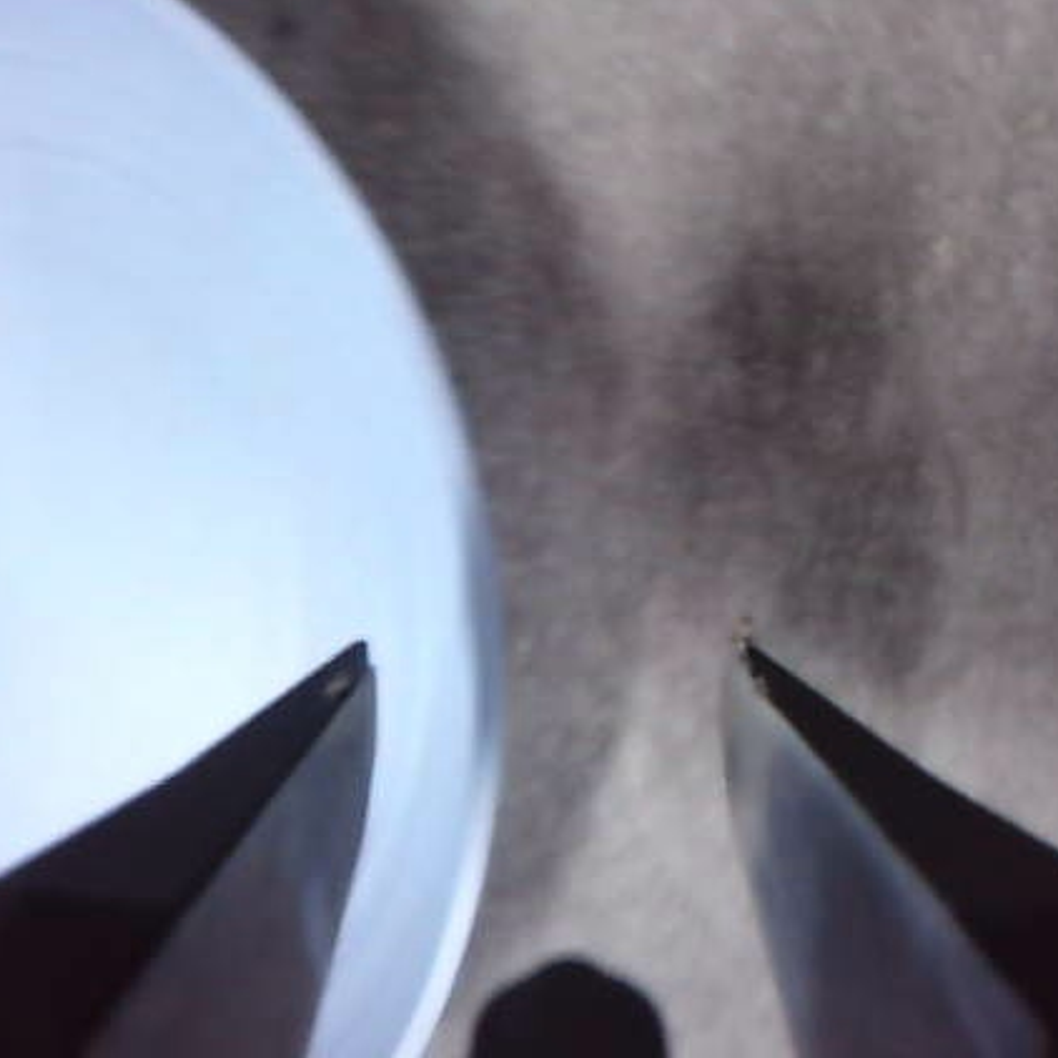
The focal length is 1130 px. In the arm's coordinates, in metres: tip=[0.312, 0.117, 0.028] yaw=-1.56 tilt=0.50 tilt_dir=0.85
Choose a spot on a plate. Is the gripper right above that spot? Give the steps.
Plate: at (99, 437)
Where the gripper would land: (606, 639)
Error right in the image ≈ -0.080 m
Error up in the image ≈ 0.025 m
Image right, in the arm's axes = (cos(yaw), sin(yaw)) = (cos(-1.56), sin(-1.56)) = (0.011, -1.000)
Image up, in the arm's axes = (-sin(yaw), cos(yaw)) = (1.000, 0.011)
Move = error right · image right + error up · image up = -0.080 · (0.011, -1.000) + 0.025 · (1.000, 0.011) = (0.024, 0.080) m
Goal = tip + move = (0.312, 0.117) + (0.024, 0.080) = (0.336, 0.197) m
Length of the move = √(0.024² + 0.080²) = 0.084 m
Lined up (within 0.02 m)? 0.084 ≥ 0.02, so no
